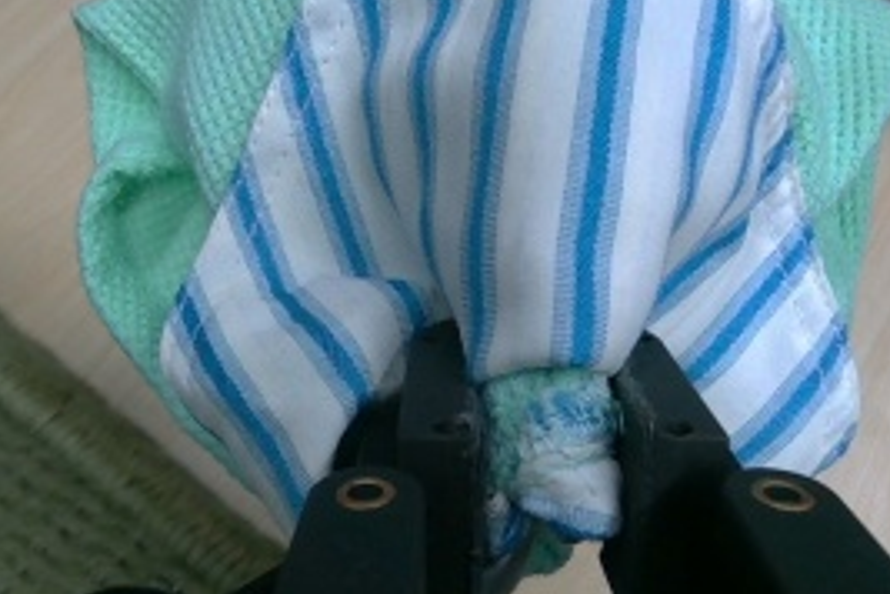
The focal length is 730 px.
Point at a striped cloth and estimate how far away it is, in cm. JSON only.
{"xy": [511, 175], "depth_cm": 8.1}
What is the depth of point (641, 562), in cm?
7.9
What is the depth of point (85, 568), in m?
0.263
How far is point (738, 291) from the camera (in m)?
0.099
